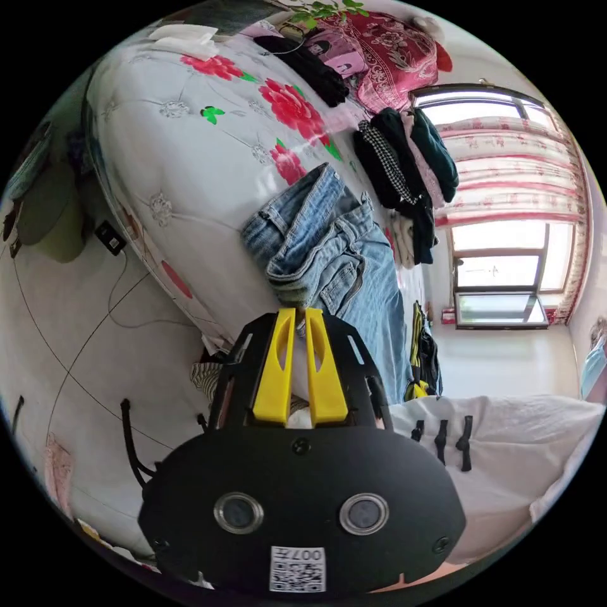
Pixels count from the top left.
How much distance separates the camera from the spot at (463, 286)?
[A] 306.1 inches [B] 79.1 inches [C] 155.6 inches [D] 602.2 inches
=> B
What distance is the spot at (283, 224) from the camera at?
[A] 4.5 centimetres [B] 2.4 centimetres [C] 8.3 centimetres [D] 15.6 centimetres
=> D
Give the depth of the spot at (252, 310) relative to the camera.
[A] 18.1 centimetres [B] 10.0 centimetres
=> A
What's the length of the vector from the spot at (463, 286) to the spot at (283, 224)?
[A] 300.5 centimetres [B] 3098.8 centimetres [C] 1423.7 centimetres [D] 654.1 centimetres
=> A
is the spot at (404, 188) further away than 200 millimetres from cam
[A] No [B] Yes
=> B
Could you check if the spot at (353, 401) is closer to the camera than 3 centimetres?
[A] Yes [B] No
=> B
